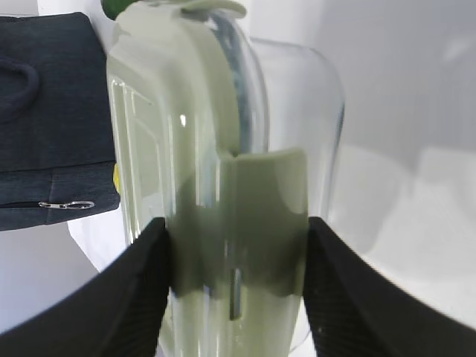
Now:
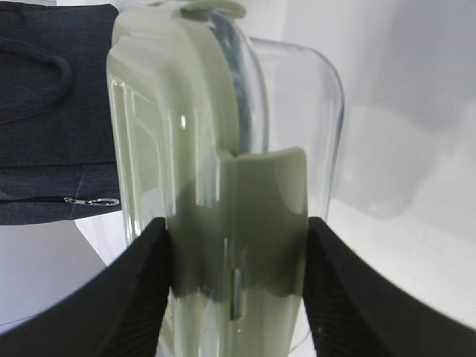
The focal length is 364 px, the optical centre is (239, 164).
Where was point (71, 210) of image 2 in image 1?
[47, 215]
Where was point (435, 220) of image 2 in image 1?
[356, 196]
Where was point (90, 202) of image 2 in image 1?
[65, 206]
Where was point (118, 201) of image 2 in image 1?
[95, 204]
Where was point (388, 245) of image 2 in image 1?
hidden
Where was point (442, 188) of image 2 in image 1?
[359, 164]
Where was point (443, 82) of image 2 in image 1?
[352, 62]
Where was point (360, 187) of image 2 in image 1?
hidden
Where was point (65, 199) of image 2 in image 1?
[40, 204]
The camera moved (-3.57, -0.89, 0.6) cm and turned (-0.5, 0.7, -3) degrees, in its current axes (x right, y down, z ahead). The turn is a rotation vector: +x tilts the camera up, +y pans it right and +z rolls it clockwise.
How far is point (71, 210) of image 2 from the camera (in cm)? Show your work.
In image 1: (47, 215)
Lens distortion: small
Without the rotation = (47, 215) rotated by (0.5, -0.7, 3) degrees = (39, 202)
Disparity in x = 39 - 71 = -32 px
Pixels from centre = 39 - 239 = -200 px
Depth = (focal length * move right - pixels from centre * move ahead) / disparity = (364 * (-3.57) - (-200) * 0.6) / (-32) = (-1299.48 - (-120)) / (-32) = -1179.48 / (-32) = 36.9 cm
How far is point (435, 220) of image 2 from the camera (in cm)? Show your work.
In image 1: (356, 196)
Lens distortion: small
Without the rotation = (356, 196) rotated by (0.5, -0.7, 3) degrees = (349, 199)
Disparity in x = 349 - 435 = -86 px
Pixels from centre = 349 - 239 = 110 px
Depth = (focal length * move right - pixels from centre * move ahead) / disparity = (364 * (-3.57) - 110 * 0.6) / (-86) = (-1299.48 - 66) / (-86) = -1365.48 / (-86) = 15.9 cm
